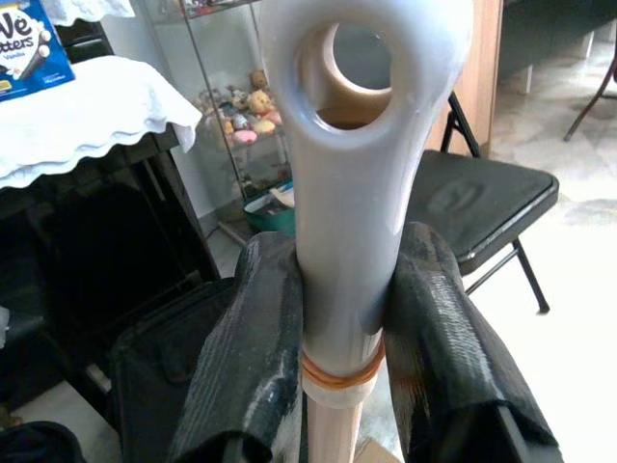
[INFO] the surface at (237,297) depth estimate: 0.072 m
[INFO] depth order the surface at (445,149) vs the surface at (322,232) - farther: the surface at (445,149)
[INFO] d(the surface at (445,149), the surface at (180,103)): 0.671 m
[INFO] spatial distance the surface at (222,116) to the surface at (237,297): 1.307 m
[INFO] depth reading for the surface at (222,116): 1.291 m
